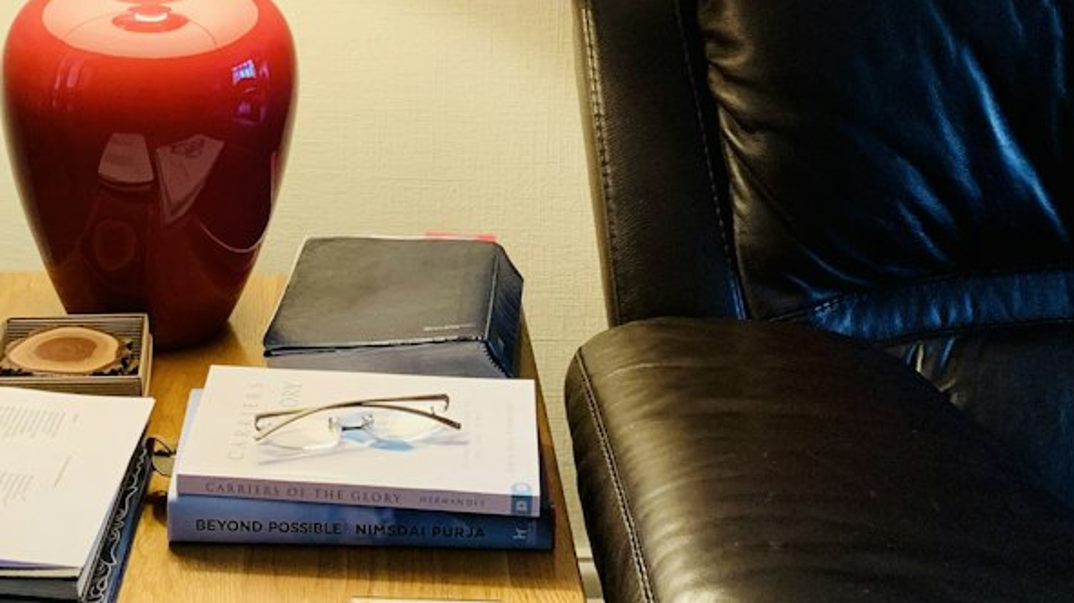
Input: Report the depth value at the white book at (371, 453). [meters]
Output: 1.65 m
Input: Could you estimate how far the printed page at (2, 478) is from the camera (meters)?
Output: 1.60 m
